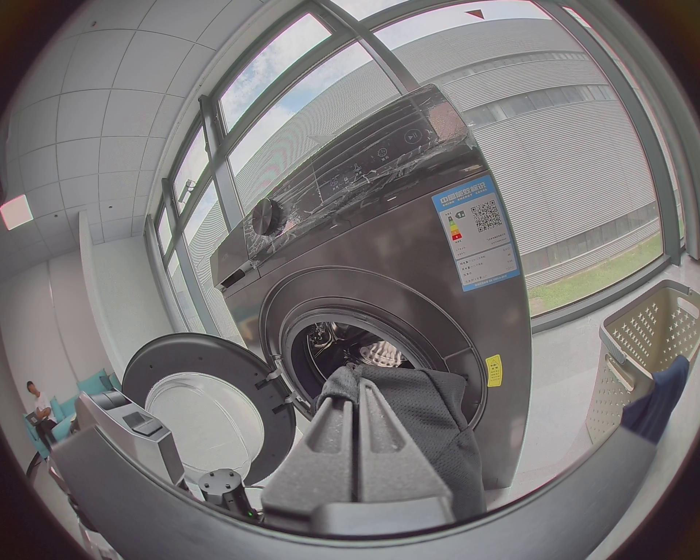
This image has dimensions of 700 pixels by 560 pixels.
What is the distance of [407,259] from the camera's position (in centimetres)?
21.2

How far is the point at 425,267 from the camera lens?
0.206m

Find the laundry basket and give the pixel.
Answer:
[649, 328]

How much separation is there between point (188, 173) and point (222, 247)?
2.219 metres

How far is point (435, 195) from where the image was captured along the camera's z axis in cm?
17.8

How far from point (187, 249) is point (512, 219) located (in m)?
3.381

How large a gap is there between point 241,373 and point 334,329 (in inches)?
15.42

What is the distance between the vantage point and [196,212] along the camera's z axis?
1.797 meters

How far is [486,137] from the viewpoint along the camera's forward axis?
63.8 cm

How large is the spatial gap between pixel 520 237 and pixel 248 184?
1.850 meters

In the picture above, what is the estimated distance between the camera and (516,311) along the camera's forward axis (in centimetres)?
17.0

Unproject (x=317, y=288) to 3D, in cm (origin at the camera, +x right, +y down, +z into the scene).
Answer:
(-5.3, 1.4, 29.4)

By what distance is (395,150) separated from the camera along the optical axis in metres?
0.176

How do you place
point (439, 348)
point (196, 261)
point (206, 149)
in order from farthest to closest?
point (196, 261)
point (206, 149)
point (439, 348)

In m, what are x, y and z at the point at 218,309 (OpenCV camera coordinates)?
(-1.576, 0.362, 1.966)

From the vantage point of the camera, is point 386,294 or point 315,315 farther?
point 315,315

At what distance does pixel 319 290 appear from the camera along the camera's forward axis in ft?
0.964

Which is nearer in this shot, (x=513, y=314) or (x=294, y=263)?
(x=513, y=314)
